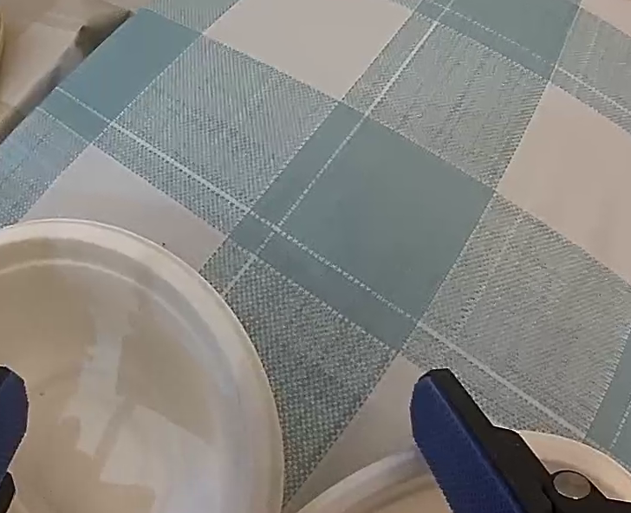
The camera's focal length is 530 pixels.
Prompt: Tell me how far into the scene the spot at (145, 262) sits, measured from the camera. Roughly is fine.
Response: 15cm

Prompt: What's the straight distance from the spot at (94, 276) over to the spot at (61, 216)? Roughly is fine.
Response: 7cm

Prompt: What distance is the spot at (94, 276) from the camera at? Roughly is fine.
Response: 16cm

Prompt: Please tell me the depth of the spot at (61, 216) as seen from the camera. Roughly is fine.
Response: 21cm

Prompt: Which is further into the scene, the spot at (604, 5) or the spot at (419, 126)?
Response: the spot at (604, 5)

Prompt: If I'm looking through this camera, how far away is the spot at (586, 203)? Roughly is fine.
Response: 22cm

